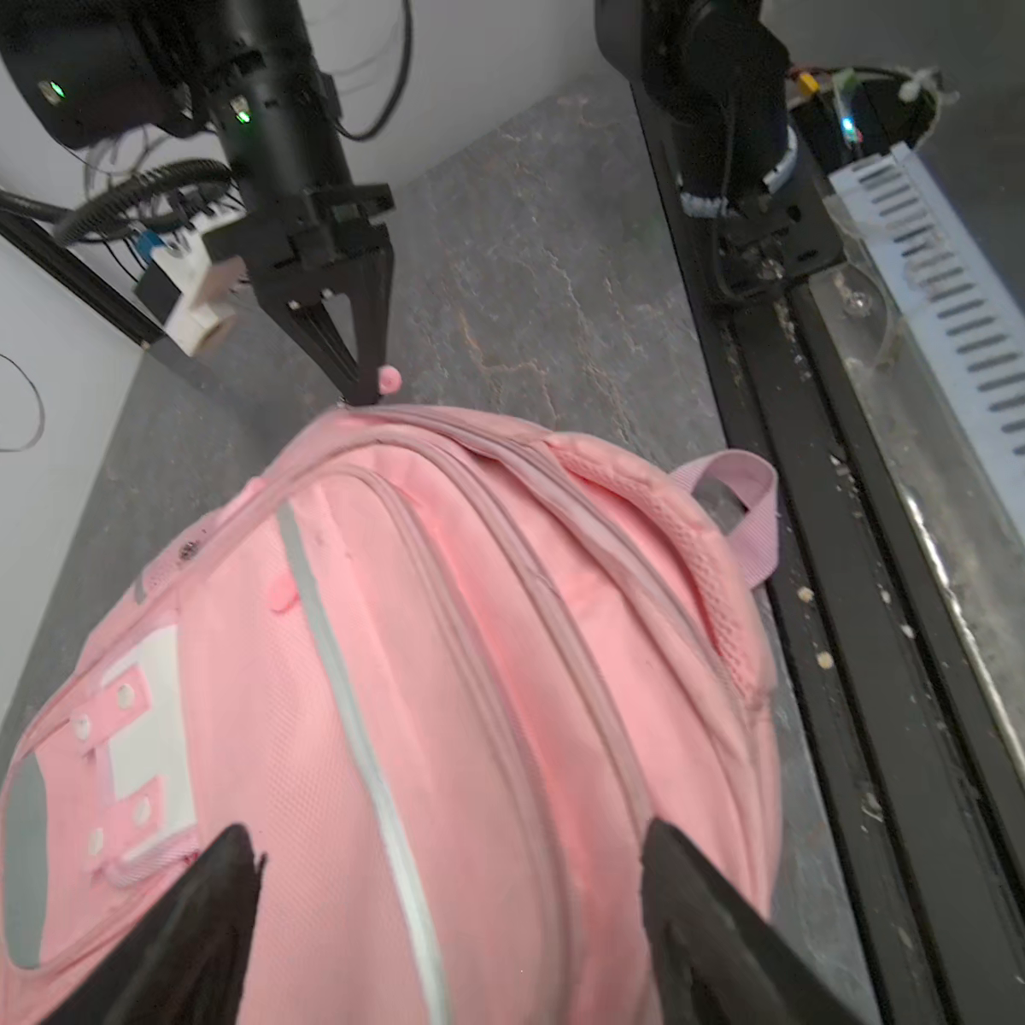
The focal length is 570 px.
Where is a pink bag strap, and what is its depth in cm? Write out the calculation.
Position in the image: (734, 467)
Edge pixels: (709, 455), (777, 550)
Span in pixels = √((777 − 709)² + (550 − 455)²) = 117 px
True span ≈ 5.5 cm
Distance from the camera = focal length × true span ÷ span in pixels = 570 × 5.5 ÷ 117 = 26.8 cm
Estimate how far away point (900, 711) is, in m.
0.23
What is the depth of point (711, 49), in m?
0.28
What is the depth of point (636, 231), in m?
0.42
